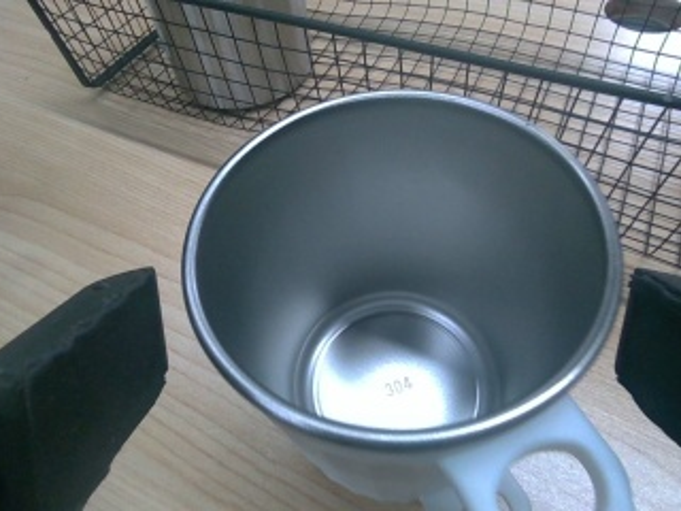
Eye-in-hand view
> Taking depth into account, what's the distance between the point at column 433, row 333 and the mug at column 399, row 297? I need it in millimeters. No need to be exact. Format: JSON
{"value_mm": 17}
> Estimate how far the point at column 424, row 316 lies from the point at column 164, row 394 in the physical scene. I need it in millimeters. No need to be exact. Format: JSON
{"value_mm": 108}
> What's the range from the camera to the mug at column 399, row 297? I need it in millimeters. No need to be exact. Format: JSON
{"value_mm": 159}
